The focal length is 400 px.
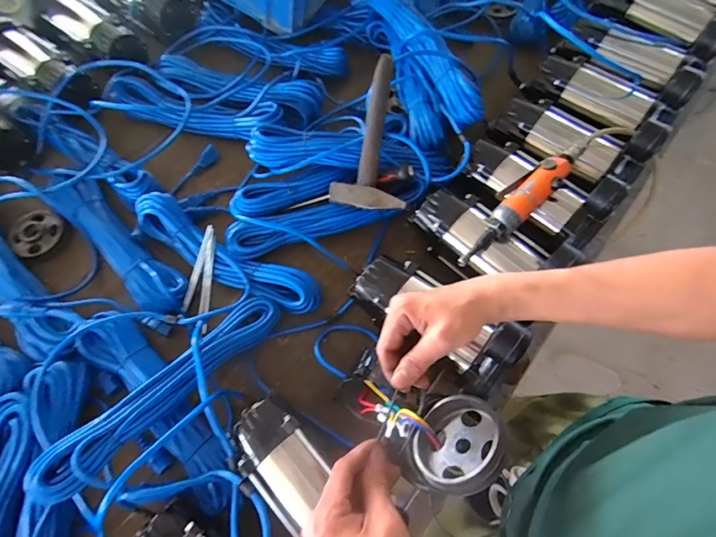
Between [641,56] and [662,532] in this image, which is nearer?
[662,532]

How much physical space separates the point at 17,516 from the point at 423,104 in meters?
0.86

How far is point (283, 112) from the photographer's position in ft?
2.43

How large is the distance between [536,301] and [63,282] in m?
0.73

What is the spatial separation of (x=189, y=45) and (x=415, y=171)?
1.991ft

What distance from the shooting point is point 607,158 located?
66.4cm

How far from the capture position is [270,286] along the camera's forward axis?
0.63m

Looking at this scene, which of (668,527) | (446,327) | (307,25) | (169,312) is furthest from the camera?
(307,25)

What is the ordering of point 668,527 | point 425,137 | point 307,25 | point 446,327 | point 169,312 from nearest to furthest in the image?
point 668,527
point 446,327
point 169,312
point 425,137
point 307,25

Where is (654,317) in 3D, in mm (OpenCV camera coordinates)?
(255, 43, 348)

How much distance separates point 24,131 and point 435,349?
844 mm

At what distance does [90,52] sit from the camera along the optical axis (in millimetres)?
800

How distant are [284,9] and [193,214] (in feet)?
1.43

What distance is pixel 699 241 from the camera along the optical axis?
1862 millimetres

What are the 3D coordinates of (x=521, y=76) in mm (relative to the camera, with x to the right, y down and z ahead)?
(314, -368, 774)

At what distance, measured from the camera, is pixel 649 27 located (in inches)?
30.83

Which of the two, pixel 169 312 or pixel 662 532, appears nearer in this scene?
pixel 662 532

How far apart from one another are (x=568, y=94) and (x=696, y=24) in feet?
1.11

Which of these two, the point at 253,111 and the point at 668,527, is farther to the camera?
the point at 253,111

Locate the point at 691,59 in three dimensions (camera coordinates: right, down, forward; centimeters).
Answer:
(59.3, -37.1, 71.7)

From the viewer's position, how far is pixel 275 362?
0.62 m

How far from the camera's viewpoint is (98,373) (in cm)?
60.8

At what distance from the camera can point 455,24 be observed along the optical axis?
2.771 ft
